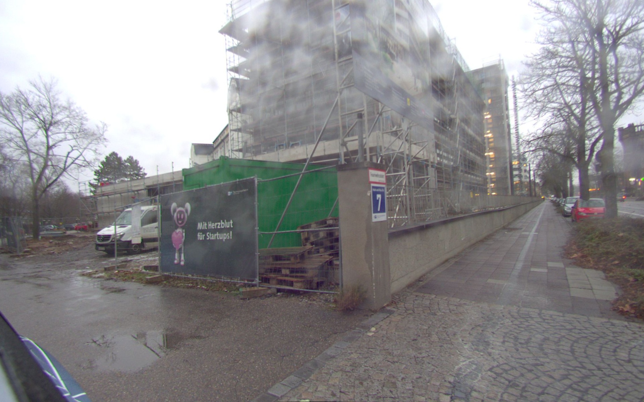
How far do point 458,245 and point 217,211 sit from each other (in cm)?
608

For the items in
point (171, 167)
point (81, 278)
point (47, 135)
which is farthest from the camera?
point (171, 167)

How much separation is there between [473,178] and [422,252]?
2367 inches

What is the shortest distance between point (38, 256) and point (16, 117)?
43.8 ft

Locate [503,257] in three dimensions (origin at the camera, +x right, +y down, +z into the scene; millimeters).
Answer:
(4475, 1349, 8009)

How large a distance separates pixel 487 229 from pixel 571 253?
4.55m

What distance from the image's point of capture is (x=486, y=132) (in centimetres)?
6782

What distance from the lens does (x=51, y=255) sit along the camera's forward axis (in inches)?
688

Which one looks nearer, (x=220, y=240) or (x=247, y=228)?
(x=247, y=228)

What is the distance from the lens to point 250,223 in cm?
586

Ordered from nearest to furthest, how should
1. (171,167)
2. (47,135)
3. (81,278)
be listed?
(81,278) → (47,135) → (171,167)

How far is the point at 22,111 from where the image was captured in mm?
25196

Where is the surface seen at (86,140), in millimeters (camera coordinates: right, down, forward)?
(-16496, -4154, 23918)

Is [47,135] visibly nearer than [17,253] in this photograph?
No

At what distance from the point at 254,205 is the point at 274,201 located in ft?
10.8

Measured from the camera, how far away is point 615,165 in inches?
462

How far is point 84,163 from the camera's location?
2301 centimetres

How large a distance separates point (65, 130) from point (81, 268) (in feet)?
57.0

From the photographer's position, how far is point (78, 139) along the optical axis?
25.2 m

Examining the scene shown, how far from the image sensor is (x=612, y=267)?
6440 mm

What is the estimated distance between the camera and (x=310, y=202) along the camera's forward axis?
996cm

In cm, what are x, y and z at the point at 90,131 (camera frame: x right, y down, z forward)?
(-1689, -493, 2490)

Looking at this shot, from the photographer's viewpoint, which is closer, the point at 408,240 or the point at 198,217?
the point at 408,240
